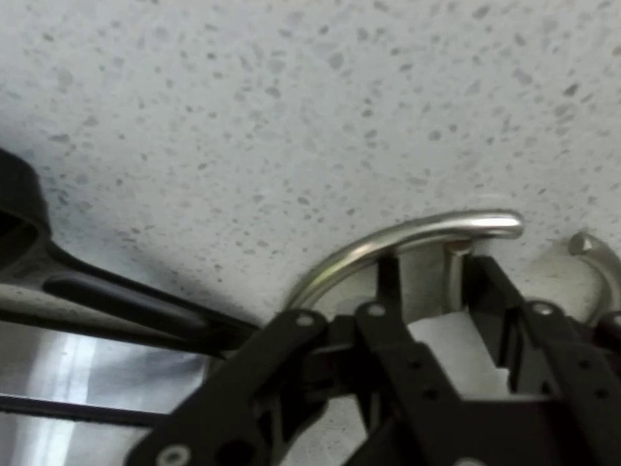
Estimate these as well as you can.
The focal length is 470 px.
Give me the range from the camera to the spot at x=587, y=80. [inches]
4.5 inches.
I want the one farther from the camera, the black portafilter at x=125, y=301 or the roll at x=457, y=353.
The roll.
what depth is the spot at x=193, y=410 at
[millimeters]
91 millimeters.
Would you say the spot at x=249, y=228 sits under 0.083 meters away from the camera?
No.
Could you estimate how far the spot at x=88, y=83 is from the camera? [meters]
0.115 meters.
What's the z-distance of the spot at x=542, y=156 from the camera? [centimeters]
13.2 centimeters.
